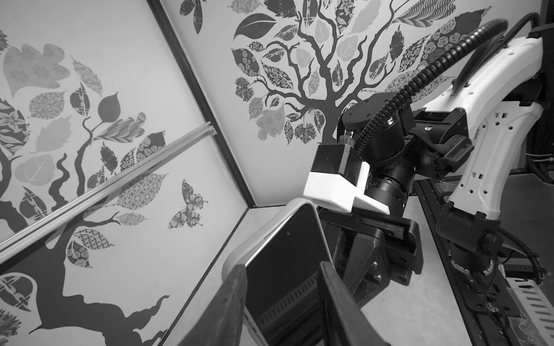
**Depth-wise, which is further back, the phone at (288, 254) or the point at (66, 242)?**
the point at (66, 242)

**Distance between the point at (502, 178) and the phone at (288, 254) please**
17.2 inches

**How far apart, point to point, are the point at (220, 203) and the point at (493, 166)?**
34.1 inches

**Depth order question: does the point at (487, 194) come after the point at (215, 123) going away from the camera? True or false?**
false

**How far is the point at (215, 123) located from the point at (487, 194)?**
34.5 inches

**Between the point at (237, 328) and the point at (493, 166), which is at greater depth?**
the point at (493, 166)

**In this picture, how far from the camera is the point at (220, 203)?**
35.0 inches

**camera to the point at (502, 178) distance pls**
13.2 inches

